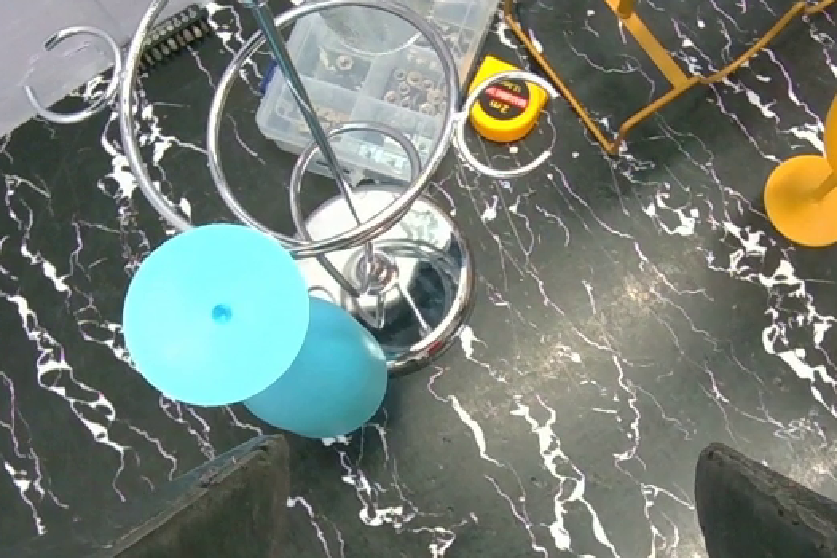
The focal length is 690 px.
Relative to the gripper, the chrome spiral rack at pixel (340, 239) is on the left.
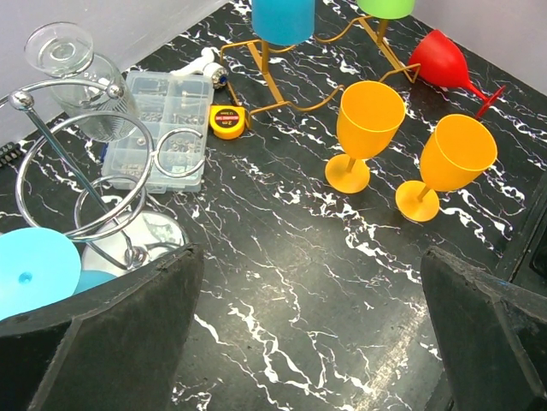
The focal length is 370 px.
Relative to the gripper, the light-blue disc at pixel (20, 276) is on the left.
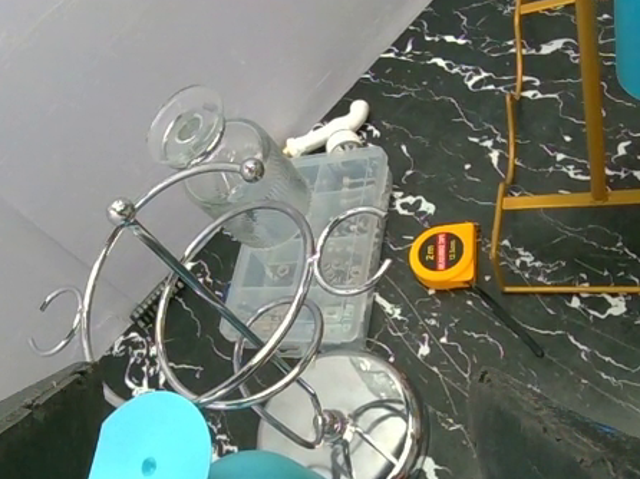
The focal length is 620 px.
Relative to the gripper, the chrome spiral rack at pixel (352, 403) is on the right.
